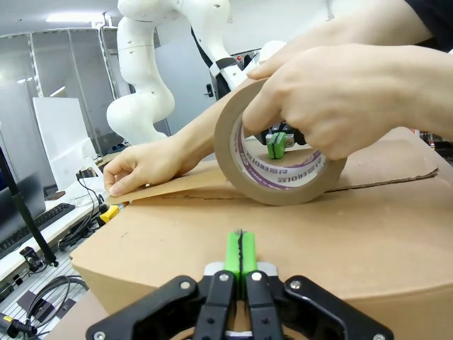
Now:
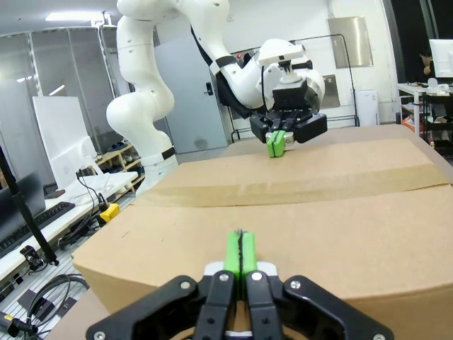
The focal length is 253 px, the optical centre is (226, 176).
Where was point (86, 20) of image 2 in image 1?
[87, 21]
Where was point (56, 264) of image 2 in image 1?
[56, 265]
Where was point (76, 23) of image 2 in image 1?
[76, 24]
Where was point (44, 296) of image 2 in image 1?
[43, 297]
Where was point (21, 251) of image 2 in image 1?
[21, 252]
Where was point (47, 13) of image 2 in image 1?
[47, 14]
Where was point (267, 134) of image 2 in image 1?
[267, 136]
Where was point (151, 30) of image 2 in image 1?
[152, 31]
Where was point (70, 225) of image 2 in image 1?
[70, 227]
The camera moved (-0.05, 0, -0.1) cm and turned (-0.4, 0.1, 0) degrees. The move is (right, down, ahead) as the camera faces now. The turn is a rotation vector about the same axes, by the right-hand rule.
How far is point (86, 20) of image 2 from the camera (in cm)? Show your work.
In image 1: (87, 21)
Lens distortion: too large to triangulate
Depth by eye ≈ 267.4 cm
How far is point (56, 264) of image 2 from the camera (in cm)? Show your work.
In image 1: (56, 265)
Lens distortion: too large to triangulate
Depth by eye ≈ 51.7 cm
